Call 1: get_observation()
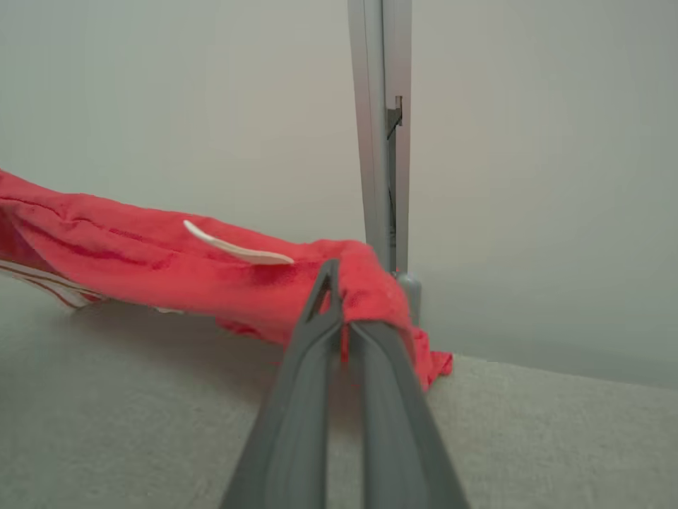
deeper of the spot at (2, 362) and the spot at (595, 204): the spot at (595, 204)
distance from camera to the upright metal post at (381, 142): 433 millimeters
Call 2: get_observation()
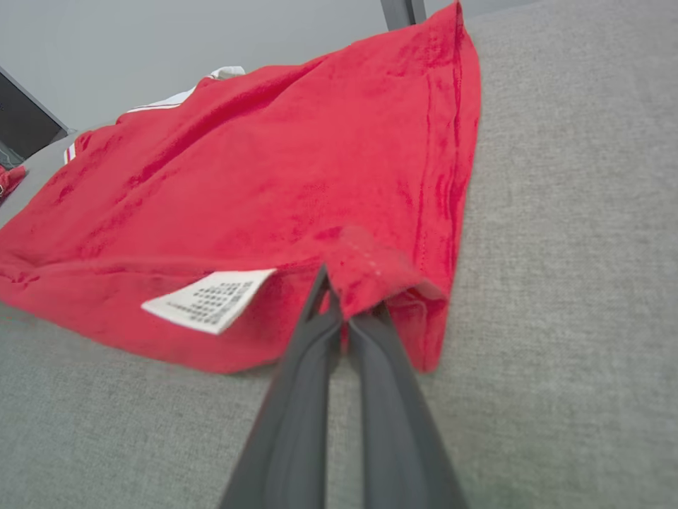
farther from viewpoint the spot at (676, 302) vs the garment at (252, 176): the garment at (252, 176)
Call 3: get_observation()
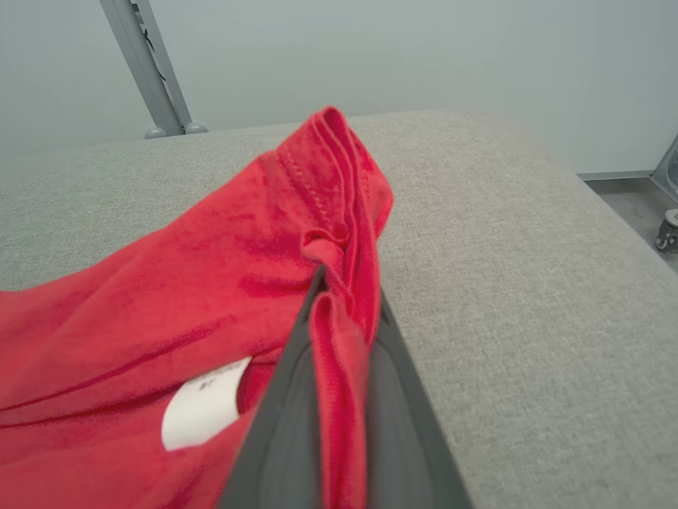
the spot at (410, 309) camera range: 170 millimeters
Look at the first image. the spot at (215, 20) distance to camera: 415 millimeters
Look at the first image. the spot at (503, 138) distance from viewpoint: 381 millimeters
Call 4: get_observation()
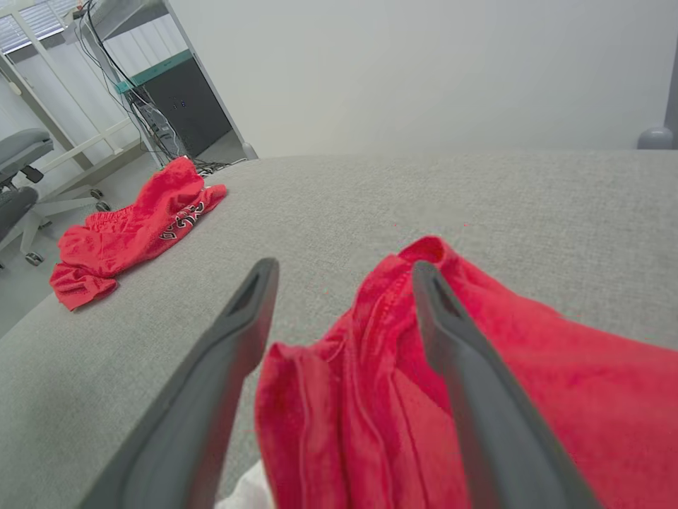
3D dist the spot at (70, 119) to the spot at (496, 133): 3763 millimeters
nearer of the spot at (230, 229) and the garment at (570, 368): the garment at (570, 368)
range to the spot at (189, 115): 2119 millimeters
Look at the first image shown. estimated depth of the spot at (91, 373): 291 millimeters
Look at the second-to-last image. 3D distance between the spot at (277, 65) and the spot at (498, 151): 429 millimeters
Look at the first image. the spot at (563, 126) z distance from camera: 354 millimeters
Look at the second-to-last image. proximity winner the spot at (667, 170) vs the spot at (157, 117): the spot at (157, 117)
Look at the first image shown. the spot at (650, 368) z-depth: 472 millimeters
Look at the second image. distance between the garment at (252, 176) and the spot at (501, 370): 172 millimeters
